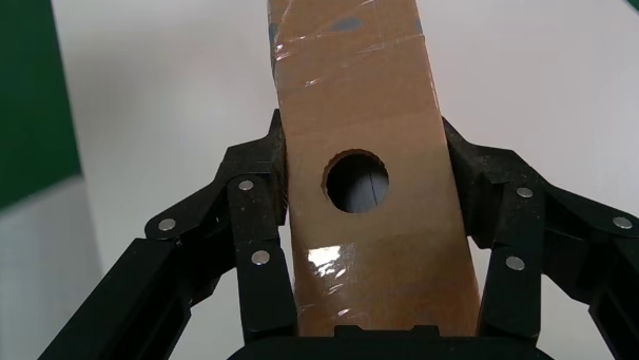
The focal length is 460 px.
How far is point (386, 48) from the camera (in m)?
0.153
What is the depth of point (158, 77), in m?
0.528
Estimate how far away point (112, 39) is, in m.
0.561
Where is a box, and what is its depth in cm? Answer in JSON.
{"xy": [384, 273], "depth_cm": 12.8}
